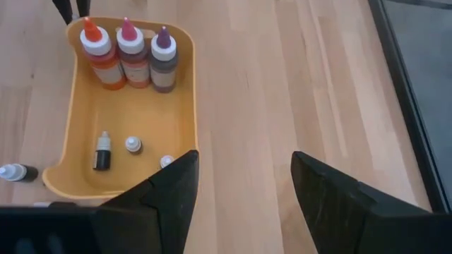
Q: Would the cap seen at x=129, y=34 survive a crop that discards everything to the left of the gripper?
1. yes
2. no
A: 2
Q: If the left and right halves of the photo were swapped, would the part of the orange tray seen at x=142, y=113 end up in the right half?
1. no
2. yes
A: 2
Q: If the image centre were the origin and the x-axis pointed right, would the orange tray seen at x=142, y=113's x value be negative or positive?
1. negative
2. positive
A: 1
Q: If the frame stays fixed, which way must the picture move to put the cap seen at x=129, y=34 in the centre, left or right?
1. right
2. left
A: 1
